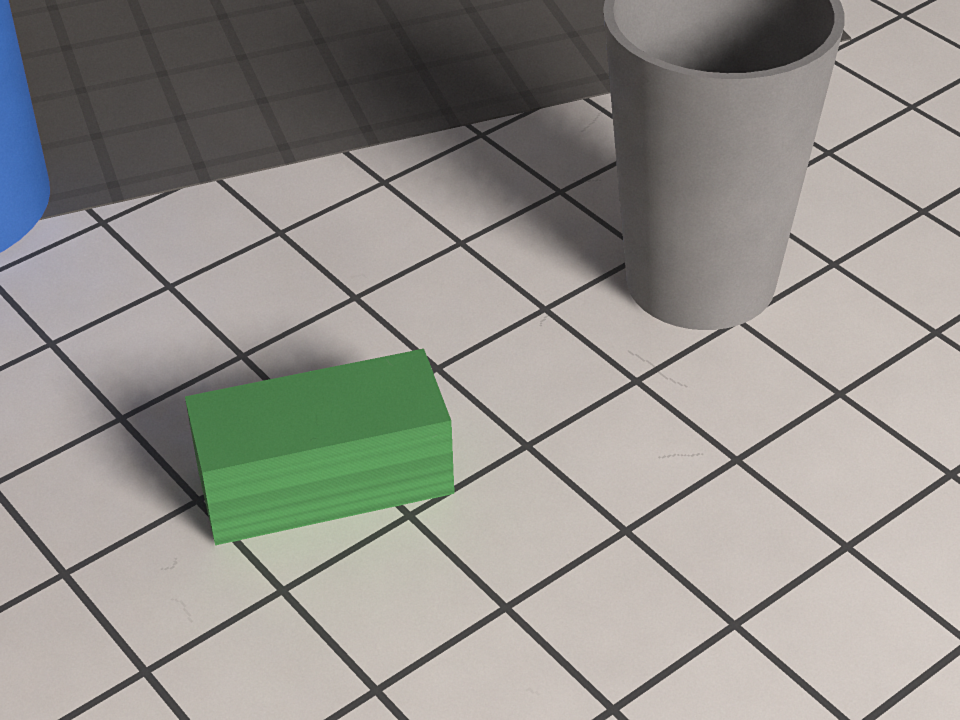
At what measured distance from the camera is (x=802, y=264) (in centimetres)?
61.9

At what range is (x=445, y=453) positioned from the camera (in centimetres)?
53.1

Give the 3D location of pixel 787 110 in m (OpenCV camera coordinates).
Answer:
(0.090, -0.073, 0.530)

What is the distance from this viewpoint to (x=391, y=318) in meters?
0.60

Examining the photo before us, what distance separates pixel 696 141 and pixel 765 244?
2.11 inches

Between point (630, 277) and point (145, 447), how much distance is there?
0.17 meters

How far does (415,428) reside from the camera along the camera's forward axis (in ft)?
1.71

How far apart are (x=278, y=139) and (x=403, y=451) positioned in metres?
0.19

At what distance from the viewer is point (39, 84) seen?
0.71m

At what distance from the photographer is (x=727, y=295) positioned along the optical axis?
58.4cm

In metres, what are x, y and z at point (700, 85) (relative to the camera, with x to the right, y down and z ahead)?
(0.063, -0.079, 0.519)

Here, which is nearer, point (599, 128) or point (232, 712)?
point (232, 712)

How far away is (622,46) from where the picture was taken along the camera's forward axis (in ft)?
1.74

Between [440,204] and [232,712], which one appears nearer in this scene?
[232,712]

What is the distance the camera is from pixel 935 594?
0.51m

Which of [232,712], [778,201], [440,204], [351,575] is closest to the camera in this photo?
[232,712]

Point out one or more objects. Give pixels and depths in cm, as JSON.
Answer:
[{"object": "cup", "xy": [714, 145], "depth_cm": 53.5}]

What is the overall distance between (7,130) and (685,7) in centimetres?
23.0
